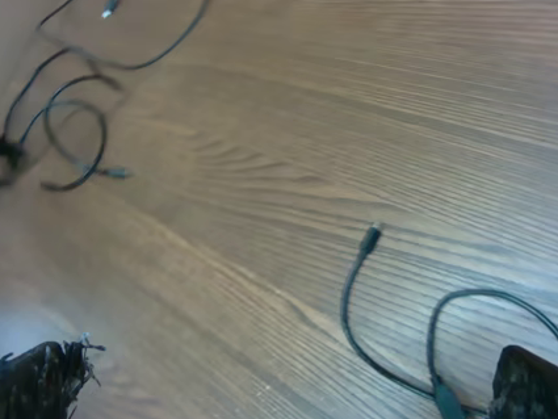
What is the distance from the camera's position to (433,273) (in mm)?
364

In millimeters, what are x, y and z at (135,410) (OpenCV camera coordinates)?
(-151, 213, 453)

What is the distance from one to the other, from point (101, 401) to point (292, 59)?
0.445 metres

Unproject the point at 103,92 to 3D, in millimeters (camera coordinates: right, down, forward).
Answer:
(-263, -175, 642)

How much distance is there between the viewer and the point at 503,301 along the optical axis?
33.5cm

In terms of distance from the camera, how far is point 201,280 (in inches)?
18.32

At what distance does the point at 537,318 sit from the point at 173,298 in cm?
35.0

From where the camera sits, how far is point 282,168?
46.3 centimetres

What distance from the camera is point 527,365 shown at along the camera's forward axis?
0.082 m

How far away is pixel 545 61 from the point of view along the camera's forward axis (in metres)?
0.376

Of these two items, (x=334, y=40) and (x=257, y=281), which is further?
(x=334, y=40)

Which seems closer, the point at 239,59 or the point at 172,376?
the point at 172,376

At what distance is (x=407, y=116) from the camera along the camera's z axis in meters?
0.418

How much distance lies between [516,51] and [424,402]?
324 millimetres

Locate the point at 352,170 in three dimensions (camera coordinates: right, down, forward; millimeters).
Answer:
(74, -39, 426)

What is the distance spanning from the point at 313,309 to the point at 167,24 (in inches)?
18.54

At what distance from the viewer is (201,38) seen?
1.913ft

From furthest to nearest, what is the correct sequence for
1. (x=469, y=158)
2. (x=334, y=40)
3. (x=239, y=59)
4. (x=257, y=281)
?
(x=239, y=59) → (x=334, y=40) → (x=257, y=281) → (x=469, y=158)

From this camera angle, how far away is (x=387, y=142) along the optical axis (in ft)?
1.374

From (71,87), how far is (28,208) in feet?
0.663

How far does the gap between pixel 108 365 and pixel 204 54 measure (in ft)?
1.329

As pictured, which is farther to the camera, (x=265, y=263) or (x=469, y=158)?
(x=265, y=263)

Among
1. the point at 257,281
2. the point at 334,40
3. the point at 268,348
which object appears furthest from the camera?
the point at 334,40
